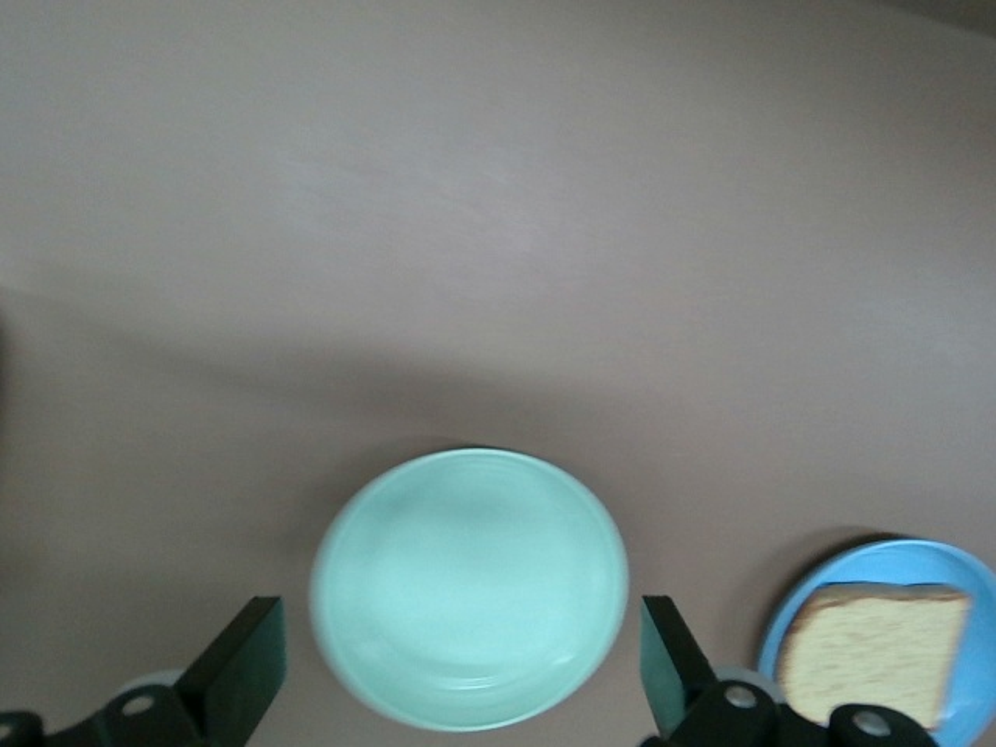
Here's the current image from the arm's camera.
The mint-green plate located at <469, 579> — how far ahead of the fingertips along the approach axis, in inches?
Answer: 9.4
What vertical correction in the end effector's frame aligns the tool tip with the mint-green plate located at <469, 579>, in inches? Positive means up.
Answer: -3.8
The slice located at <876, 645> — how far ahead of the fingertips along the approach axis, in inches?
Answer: 10.2
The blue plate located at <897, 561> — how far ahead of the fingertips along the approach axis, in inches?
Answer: 10.8
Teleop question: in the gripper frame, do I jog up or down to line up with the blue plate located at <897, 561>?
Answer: down
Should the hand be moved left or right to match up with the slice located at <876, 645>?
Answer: right
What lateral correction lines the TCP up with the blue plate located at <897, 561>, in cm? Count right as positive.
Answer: 30.3
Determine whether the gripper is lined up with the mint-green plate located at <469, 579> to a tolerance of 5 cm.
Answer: No.
